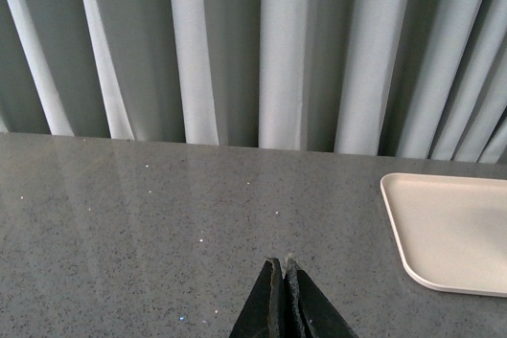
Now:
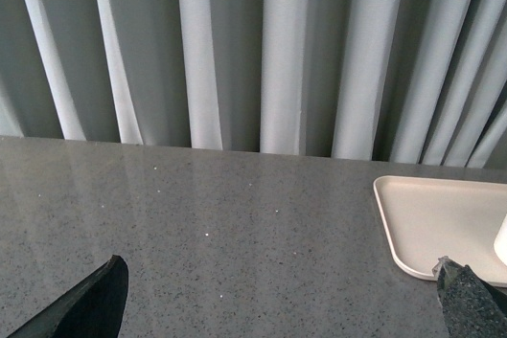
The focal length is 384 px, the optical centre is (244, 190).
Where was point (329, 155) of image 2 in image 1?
[332, 150]
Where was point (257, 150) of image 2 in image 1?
[255, 145]
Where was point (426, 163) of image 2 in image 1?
[435, 158]
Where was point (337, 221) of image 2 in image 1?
[342, 224]
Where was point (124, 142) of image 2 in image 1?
[114, 137]
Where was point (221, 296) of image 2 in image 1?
[216, 311]
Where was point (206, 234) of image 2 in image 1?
[200, 239]
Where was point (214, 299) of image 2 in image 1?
[208, 315]
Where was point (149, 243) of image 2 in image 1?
[139, 251]
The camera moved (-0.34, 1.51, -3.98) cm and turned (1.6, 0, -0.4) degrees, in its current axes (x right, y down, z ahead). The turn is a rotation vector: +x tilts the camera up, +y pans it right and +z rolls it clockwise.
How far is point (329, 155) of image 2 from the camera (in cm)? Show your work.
In image 1: (332, 150)
Lens distortion: small
With the camera's turn undone = (332, 150) rotated by (-1.6, 0, 0.4) degrees = (332, 161)
Parallax in y = 161 - 155 = 6 px, too small to triangulate
Depth by eye ≈ 73.2 cm
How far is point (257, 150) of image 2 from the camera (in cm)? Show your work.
In image 1: (255, 145)
Lens distortion: small
With the camera's turn undone = (255, 145) rotated by (-1.6, 0, 0.4) degrees = (255, 156)
Parallax in y = 156 - 150 = 6 px, too small to triangulate
Depth by eye ≈ 73.6 cm
